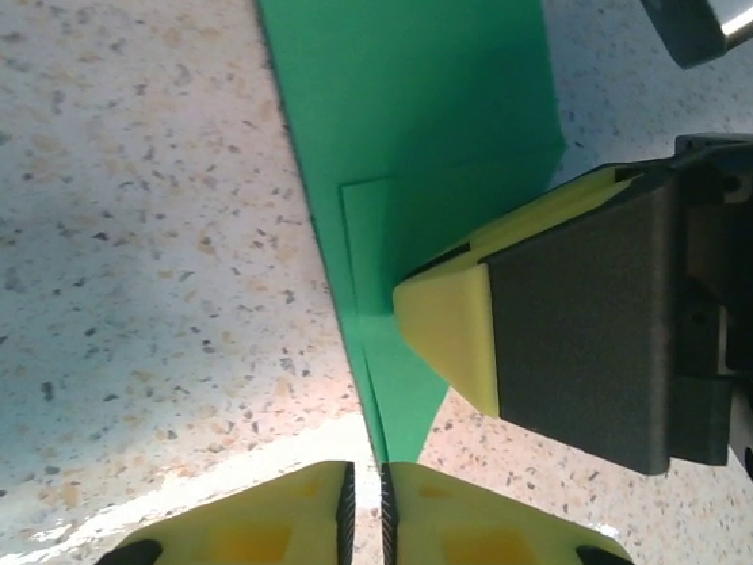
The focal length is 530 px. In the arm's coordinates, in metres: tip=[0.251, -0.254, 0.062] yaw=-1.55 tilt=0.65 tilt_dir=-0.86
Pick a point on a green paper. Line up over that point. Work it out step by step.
Green paper: at (413, 72)
Spot straight below the gripper: (267, 409)
Gap right in the picture ≈ 0.044 m
Gap up in the picture ≈ 0.093 m
Picture right, in the arm's axes = (cos(yaw), sin(yaw)) = (cos(-1.55), sin(-1.55)) = (0.021, -1.000)
Picture up, in the arm's axes = (-sin(yaw), cos(yaw)) = (1.000, 0.021)
Move = gap right · picture right + gap up · picture up = 0.044 · (0.021, -1.000) + 0.093 · (1.000, 0.021) = (0.094, -0.042) m
Goal = tip + move = (0.251, -0.254) + (0.094, -0.042) = (0.345, -0.296) m
Length of the move = √(0.094² + (-0.042)²) = 0.103 m
Lined up before moving (within 0.02 m)? 0.103 ≥ 0.02, so no
